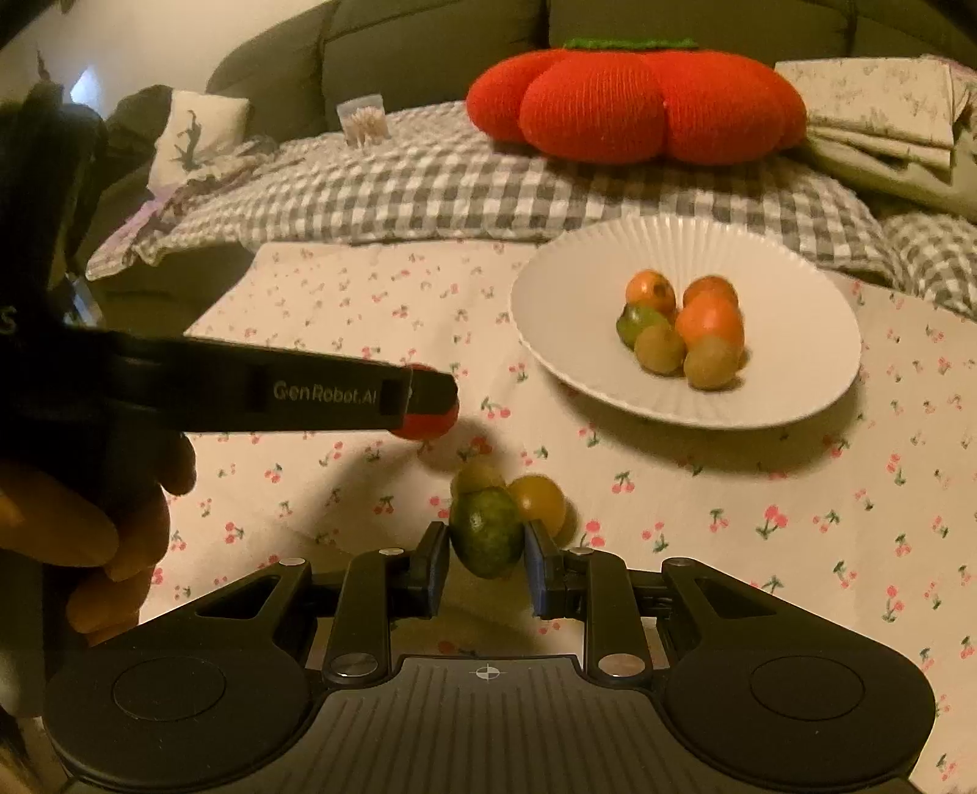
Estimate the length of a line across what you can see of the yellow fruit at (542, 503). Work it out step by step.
Real size ≈ 3.1 cm
Opposite edges: (525, 474), (561, 536)
Apparent size = sqrt((561 - 525)^2 + (536 - 474)^2) = 72 px
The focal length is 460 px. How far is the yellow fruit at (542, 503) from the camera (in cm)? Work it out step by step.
Distance from the camera = focal length * real size / apparent size = 460 * 3.1 / 72 = 19.8 cm
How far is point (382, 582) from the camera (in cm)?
8.3
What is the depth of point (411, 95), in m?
0.79
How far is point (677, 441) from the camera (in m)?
0.22
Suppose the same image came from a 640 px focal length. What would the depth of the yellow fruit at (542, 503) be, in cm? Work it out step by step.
Distance from the camera = focal length * real size / apparent size = 640 * 3.1 / 72 = 27.6 cm
